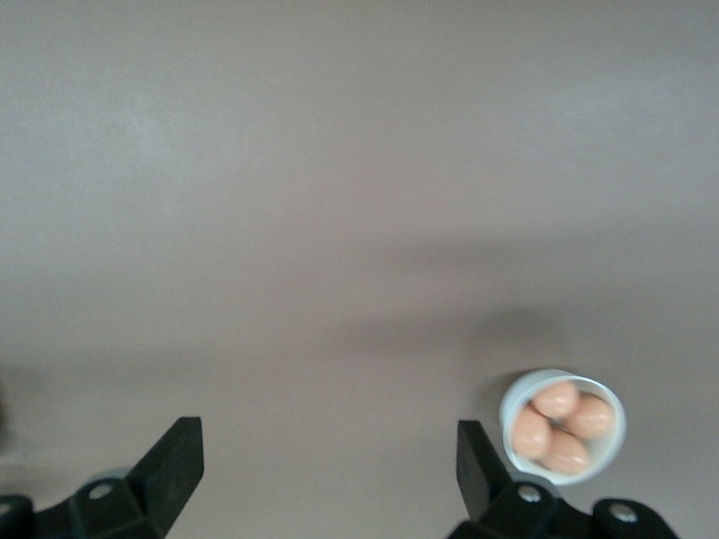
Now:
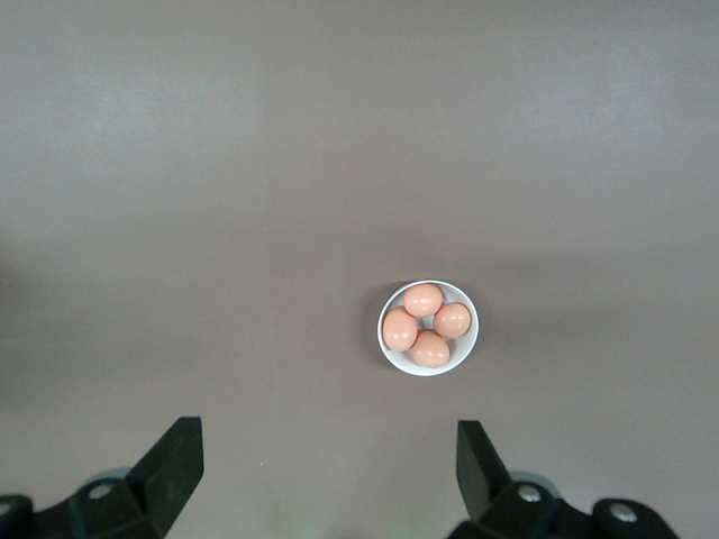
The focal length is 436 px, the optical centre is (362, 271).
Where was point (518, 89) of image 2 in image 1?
[660, 147]
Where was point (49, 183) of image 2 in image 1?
[112, 275]
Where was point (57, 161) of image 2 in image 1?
[122, 248]
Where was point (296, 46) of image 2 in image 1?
[406, 107]
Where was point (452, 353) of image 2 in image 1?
[592, 455]
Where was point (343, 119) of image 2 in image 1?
[460, 189]
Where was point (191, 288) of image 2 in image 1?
[279, 388]
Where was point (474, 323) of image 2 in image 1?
[616, 420]
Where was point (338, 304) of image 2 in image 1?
[450, 399]
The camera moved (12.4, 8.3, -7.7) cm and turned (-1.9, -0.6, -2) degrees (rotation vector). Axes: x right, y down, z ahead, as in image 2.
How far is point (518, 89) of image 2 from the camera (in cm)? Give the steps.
In image 1: (660, 147)
Lens distortion: small
Without the rotation = (660, 147) rotated by (1.9, 0.6, 2) degrees = (674, 141)
Shift in x = 674 − 518 = 156 px
Pixels from centre = 674 − 362 = 312 px
Depth = (focal length × move right − pixels from centre × move ahead) / shift = (436 × 12.4 − 312 × (-7.7)) / 156 = (5406.4 − (-2402.4)) / 156 = 7808.8 / 156 = 50.1 cm
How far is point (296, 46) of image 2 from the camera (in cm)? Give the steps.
In image 1: (406, 107)
Lens distortion: small
Without the rotation = (406, 107) rotated by (1.9, 0.6, 2) degrees = (417, 92)
Shift in x = 417 − 296 = 121 px
Pixels from centre = 417 − 362 = 55 px
Depth = (focal length × move right − pixels from centre × move ahead) / shift = (436 × 12.4 − 55 × (-7.7)) / 121 = (5406.4 − (-423.5)) / 121 = 5829.9 / 121 = 48.2 cm
